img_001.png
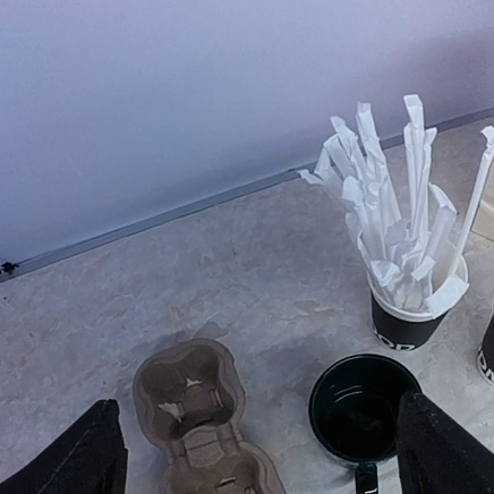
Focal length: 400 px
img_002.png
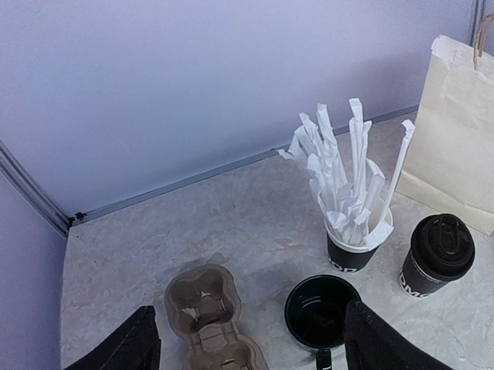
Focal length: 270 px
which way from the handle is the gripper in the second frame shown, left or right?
Left.
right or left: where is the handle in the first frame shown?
Right.
